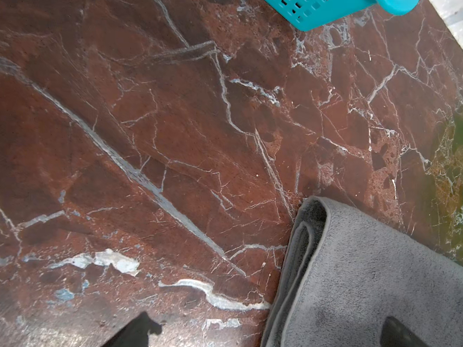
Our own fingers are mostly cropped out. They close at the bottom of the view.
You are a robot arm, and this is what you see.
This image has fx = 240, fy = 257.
**Aligning with the teal basket at (311, 5). Lateral correction? Vertical correction, in inches? Roughly is fine. Answer in a sentence.**
To face the teal basket at (311, 5) head-on, the hand should translate 2 inches to the right and 5 inches up.

**to reach the grey towel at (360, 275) do the jaws go right?**
yes

**how far is the teal basket at (311, 5) in front of gripper along the direction its pointing
Report lengths in inches. Roughly is fine. Answer in a sentence.**
Along the tool axis, the teal basket at (311, 5) sits beyond the tool tip by 8 inches.

